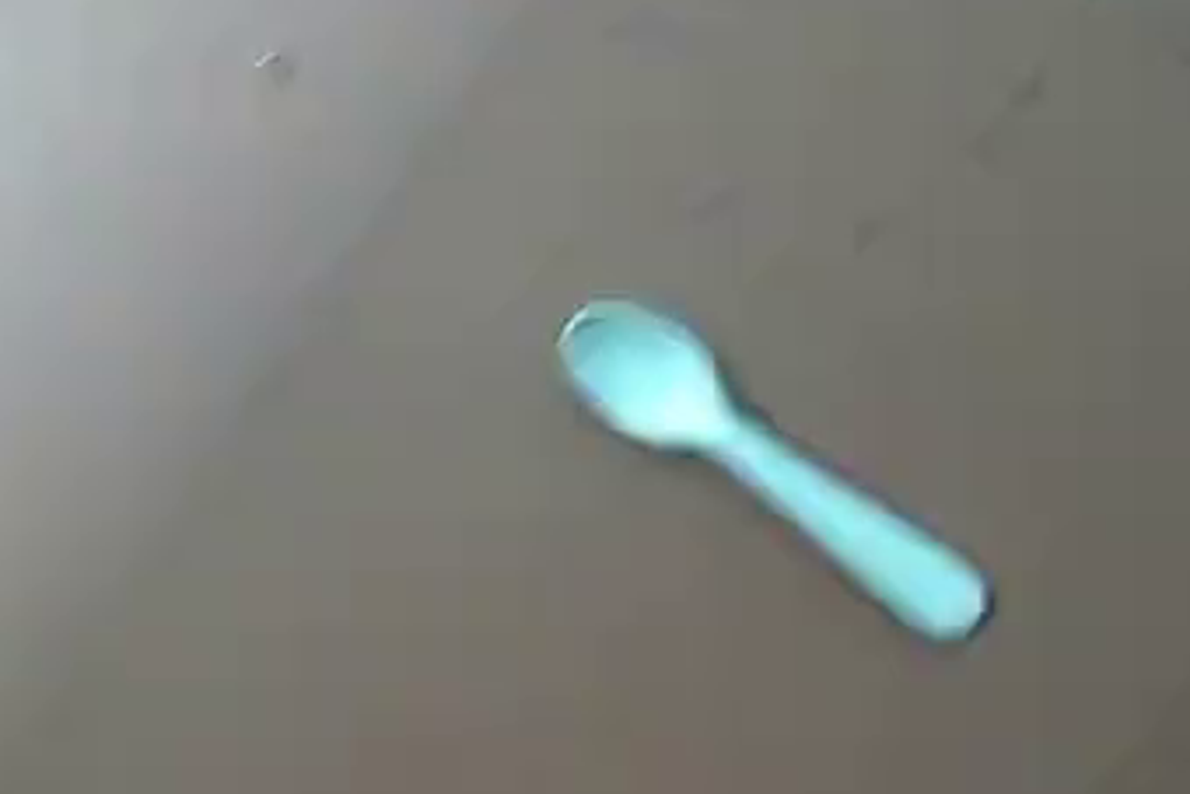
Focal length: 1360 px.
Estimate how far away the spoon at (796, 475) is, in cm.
42.6
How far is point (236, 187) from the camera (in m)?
0.419
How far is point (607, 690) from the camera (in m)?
0.440
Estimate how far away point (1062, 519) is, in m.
0.418
